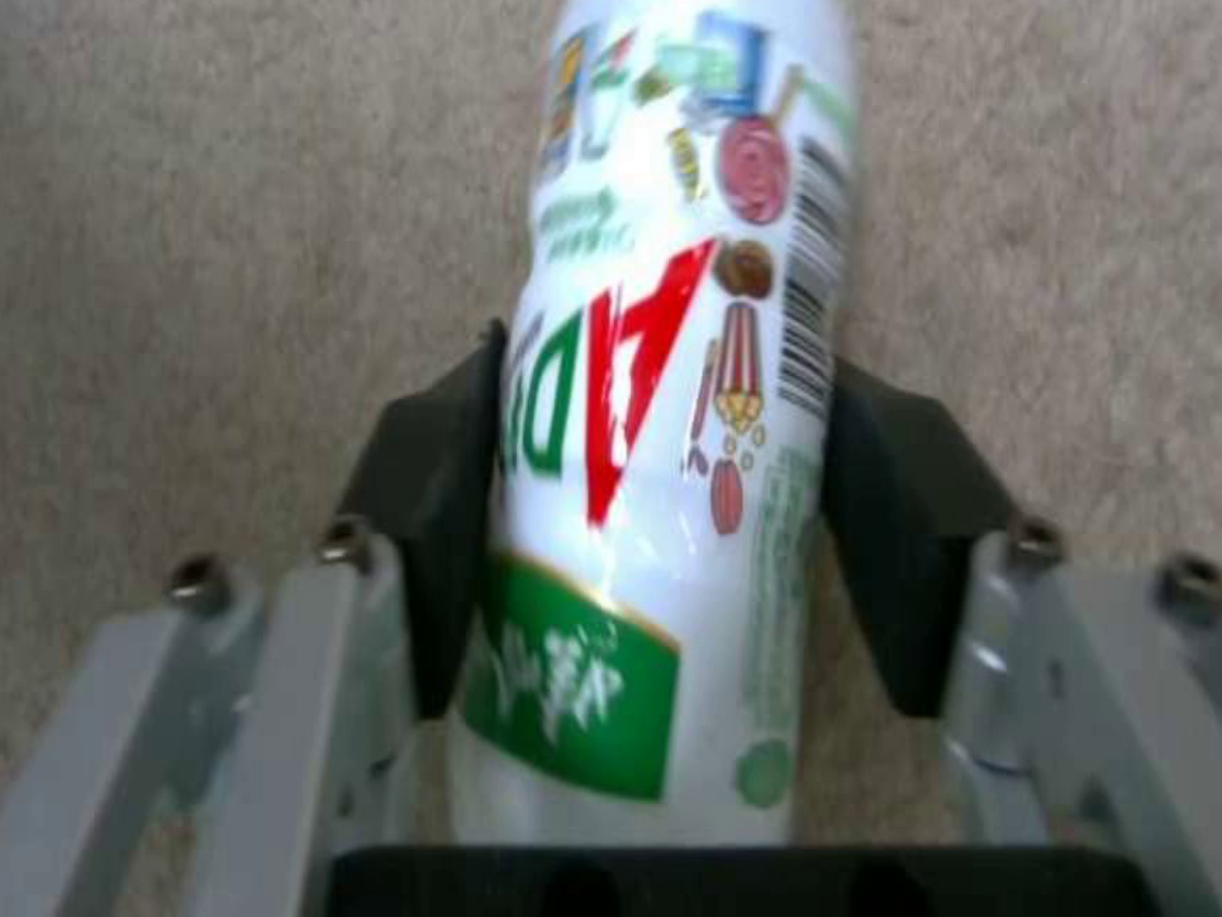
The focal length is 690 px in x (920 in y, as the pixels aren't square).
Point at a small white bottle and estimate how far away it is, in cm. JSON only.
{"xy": [670, 366], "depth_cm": 9.8}
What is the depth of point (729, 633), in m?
0.10
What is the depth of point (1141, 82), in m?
0.13
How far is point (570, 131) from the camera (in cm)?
11.2
